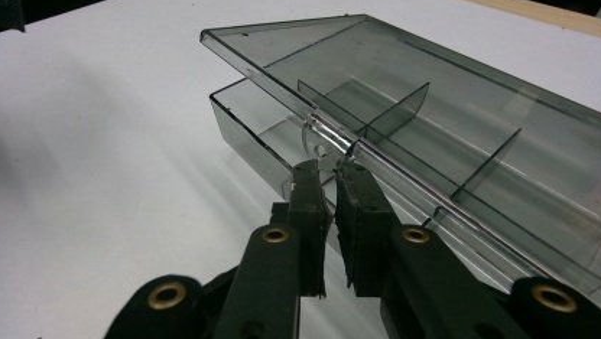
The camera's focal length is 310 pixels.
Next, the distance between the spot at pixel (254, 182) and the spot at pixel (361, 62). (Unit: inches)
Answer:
4.8 inches
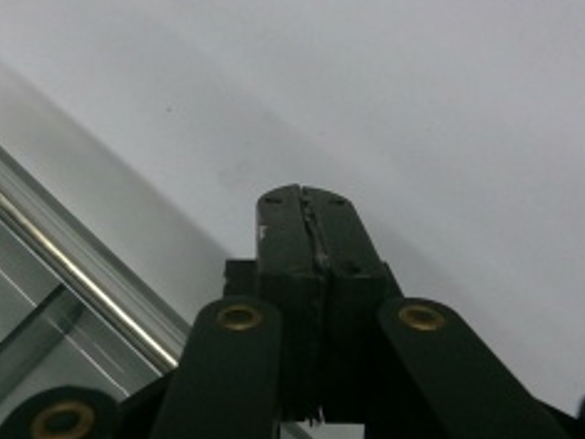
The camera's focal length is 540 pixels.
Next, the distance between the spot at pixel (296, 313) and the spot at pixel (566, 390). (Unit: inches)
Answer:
3.4 inches
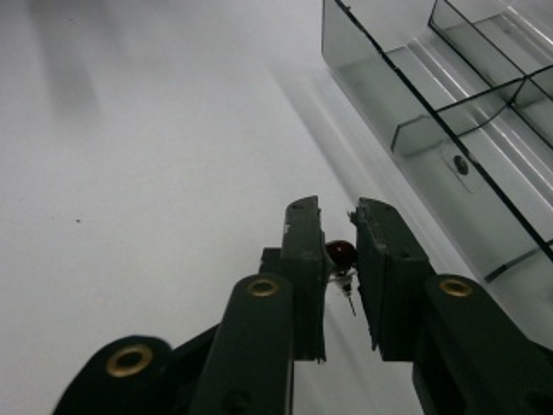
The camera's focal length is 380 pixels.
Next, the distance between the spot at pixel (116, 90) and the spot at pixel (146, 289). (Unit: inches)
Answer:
4.1 inches
